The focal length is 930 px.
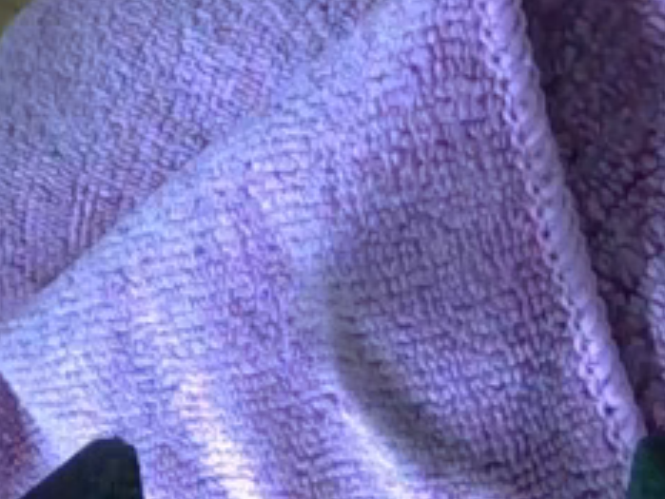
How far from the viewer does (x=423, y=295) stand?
4.29 inches

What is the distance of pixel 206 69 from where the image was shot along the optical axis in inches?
5.31

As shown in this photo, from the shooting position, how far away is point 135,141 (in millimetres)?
141

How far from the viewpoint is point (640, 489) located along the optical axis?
3.65 inches

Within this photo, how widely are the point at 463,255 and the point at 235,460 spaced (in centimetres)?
4.5

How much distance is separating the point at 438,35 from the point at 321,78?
19 millimetres

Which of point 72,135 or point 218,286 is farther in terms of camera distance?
point 72,135

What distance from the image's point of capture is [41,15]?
0.155 meters

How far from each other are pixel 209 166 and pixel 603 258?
5.1cm

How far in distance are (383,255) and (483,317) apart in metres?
0.014

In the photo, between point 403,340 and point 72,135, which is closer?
point 403,340

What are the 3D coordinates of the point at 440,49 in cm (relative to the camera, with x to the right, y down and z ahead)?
(1.2, -2.2, 10.0)

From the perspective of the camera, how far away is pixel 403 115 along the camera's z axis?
0.104 m

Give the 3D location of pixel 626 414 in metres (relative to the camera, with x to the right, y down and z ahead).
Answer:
(0.032, 0.018, 0.102)

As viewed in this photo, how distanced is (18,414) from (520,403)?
3.39 inches

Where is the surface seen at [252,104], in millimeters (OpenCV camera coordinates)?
(-11, -21, 130)

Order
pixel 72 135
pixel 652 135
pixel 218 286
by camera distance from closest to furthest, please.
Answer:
1. pixel 652 135
2. pixel 218 286
3. pixel 72 135

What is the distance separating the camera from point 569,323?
101 millimetres

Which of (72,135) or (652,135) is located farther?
(72,135)

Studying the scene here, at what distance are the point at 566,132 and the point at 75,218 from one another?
80mm

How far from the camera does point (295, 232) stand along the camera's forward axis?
115mm

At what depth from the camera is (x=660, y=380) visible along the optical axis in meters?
0.103

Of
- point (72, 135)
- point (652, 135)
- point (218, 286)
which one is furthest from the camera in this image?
point (72, 135)
